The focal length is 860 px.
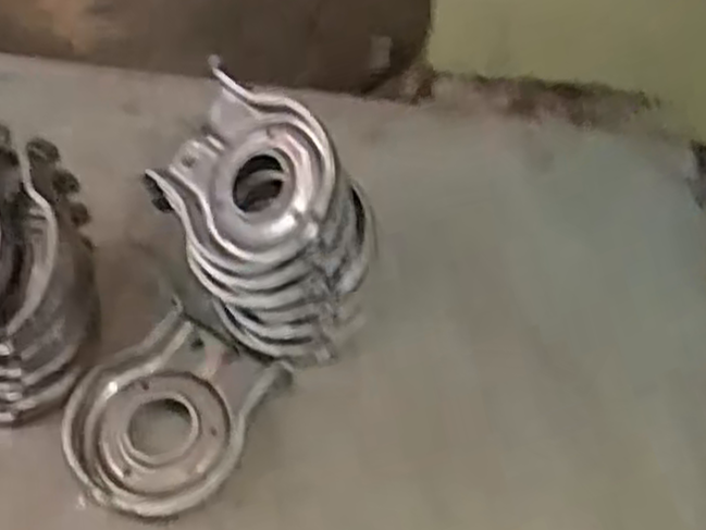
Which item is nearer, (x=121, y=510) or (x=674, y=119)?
(x=121, y=510)

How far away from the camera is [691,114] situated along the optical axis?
792 millimetres

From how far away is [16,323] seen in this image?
473 millimetres

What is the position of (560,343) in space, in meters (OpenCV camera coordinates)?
(0.138, 0.052, 0.576)

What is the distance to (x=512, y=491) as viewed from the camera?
529 mm

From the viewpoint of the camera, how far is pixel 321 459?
0.53 metres

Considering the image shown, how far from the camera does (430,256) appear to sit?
1.998 ft

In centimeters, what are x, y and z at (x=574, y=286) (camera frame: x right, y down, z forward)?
(15.3, 1.5, 59.7)

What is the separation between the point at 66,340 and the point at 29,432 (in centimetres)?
6.6

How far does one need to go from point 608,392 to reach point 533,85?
0.31 m

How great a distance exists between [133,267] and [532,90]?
38.2 cm

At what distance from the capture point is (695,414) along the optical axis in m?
0.54

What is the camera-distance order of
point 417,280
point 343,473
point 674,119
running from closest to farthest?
point 343,473, point 417,280, point 674,119

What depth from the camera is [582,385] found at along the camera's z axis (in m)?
0.56

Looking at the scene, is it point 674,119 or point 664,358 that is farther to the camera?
point 674,119

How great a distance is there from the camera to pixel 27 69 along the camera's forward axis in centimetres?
73.3

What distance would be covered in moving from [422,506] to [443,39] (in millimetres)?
435

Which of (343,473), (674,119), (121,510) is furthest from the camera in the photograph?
(674,119)

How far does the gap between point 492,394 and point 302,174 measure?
18.9cm

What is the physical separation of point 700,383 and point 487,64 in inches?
14.78

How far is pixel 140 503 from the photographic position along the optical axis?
1.575 feet

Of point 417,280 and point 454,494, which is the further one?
point 417,280

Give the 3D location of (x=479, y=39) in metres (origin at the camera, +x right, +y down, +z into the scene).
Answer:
(0.114, -0.204, 0.779)
